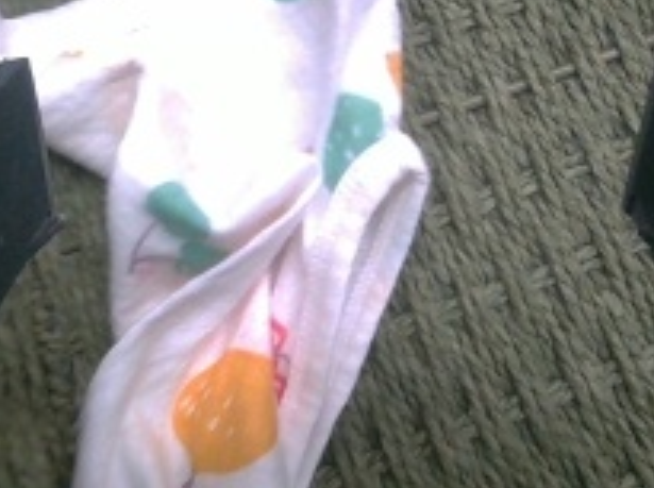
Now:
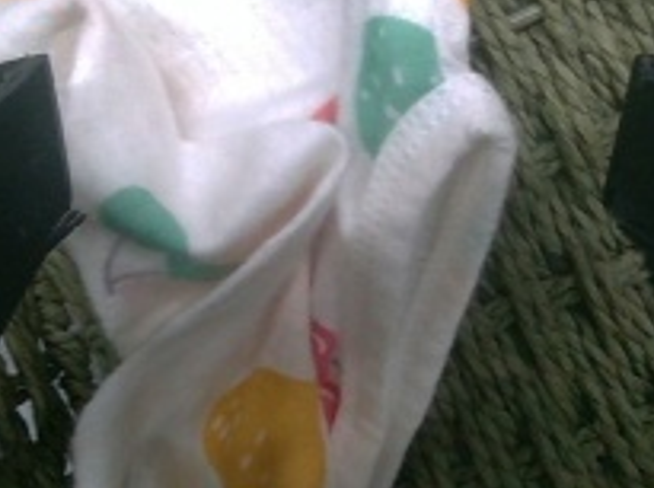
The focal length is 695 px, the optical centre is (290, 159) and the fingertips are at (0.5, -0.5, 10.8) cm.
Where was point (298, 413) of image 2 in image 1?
[257, 384]
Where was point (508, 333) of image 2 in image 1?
[410, 340]
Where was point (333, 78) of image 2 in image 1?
[305, 137]
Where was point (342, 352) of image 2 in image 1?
[291, 343]
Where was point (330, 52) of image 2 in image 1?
[302, 123]
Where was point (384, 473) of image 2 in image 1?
[317, 440]
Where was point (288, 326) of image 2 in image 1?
[254, 319]
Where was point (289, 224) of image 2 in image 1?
[273, 224]
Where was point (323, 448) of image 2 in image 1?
[274, 413]
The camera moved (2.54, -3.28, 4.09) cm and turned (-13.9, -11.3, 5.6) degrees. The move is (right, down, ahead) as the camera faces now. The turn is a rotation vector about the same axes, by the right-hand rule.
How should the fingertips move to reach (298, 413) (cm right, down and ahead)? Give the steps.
In image 1: (257, 384)
Lens distortion: small
With the camera's turn undone = (257, 384) rotated by (13.9, 11.3, -5.6) degrees = (407, 205)
Shift in y = 205 - 413 = -208 px
Pixels from centre = 205 - 159 = 46 px
Depth = (focal length * move down - pixels from centre * move ahead) / shift = (695 * (-3.28) - 46 * 4.09) / (-208) = (-2279.6 - 188.14) / (-208) = -2467.74 / (-208) = 11.9 cm
Right of the camera = (x - centre x) * depth / focal length = (298 - 290) * 11.9 / 695 = 0.1 cm
Down from the camera = (y - centre y) * depth / focal length = (413 - 159) * 11.9 / 695 = 4.3 cm
From the fingertips = (right, down, depth) - fingertips = (0.1, 4.3, 11.9) - (0.5, -0.5, 10.8) = (-0.4, 4.8, 1.1) cm
Is that point where the fingertips would close? no
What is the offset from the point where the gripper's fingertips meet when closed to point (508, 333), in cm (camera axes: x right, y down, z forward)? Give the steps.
In image 1: (410, 340)
Lens distortion: small
With the camera's turn undone = (410, 340) rotated by (13.9, 11.3, -5.6) degrees = (562, 153)
Shift in y = 153 - 333 = -180 px
Pixels from centre = 153 - 159 = -6 px
Depth = (focal length * move down - pixels from centre * move ahead) / shift = (695 * (-3.28) - (-6) * 4.09) / (-180) = (-2279.6 - (-24.54)) / (-180) = -2255.06 / (-180) = 12.5 cm
Right of the camera = (x - centre x) * depth / focal length = (508 - 290) * 12.5 / 695 = 3.9 cm
Down from the camera = (y - centre y) * depth / focal length = (333 - 159) * 12.5 / 695 = 3.1 cm
From the fingertips = (right, down, depth) - fingertips = (3.9, 3.1, 12.5) - (0.5, -0.5, 10.8) = (3.4, 3.6, 1.7) cm
Is that point where the fingertips would close? no
